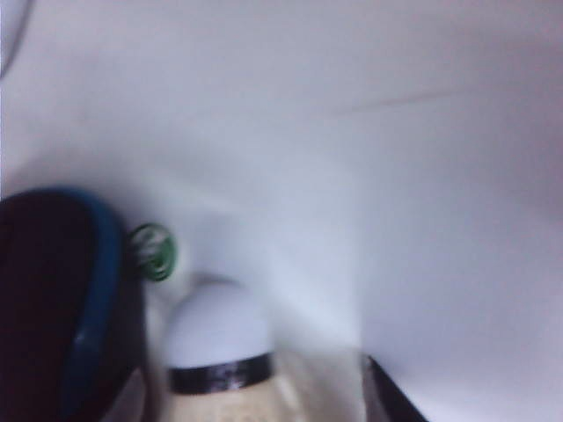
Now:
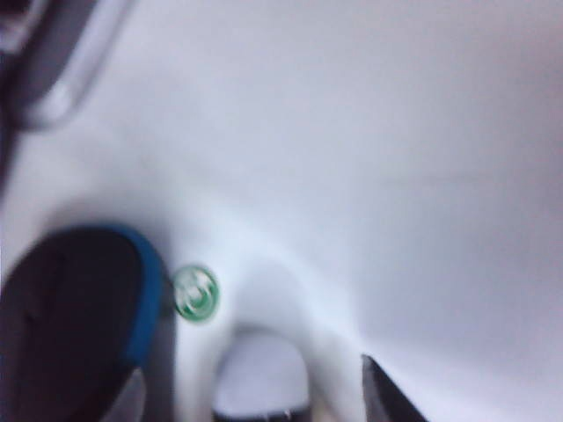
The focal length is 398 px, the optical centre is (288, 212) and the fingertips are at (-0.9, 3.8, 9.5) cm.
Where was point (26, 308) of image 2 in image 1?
out of view
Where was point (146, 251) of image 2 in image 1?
[100, 214]
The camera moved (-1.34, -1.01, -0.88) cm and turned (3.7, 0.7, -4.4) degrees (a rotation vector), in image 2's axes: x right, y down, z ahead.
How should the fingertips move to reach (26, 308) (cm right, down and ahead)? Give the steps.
In image 1: out of view, so can't triangulate
Depth by eye ≈ 11.2 cm
Right of the camera = (x - centre x) × depth / focal length = (26 - 288) × 11.2 / 398 = -7.4 cm
Down from the camera = (y - centre y) × depth / focal length = (308 - 212) × 11.2 / 398 = 2.7 cm
From the fingertips = (right, down, depth) - fingertips = (-7.4, 2.7, 11.2) - (-0.9, 3.8, 9.5) = (-6.5, -1.1, 1.7) cm
Would closing now pinch that exact spot? no
